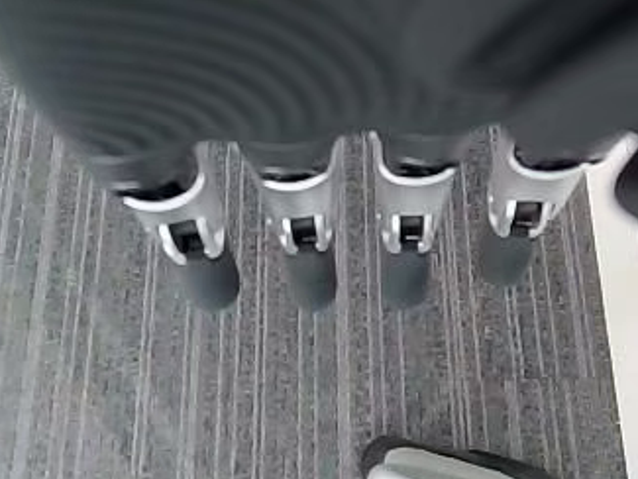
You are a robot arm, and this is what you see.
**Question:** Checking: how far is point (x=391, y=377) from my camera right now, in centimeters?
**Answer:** 56.8 cm.

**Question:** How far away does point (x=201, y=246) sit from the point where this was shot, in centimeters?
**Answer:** 15.0 cm.

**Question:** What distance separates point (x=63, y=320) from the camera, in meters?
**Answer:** 0.614 m.

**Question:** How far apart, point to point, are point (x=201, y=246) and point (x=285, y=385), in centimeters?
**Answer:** 44.6 cm.

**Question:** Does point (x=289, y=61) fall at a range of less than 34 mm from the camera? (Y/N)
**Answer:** N.

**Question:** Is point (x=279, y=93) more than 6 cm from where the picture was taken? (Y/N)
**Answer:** Y.

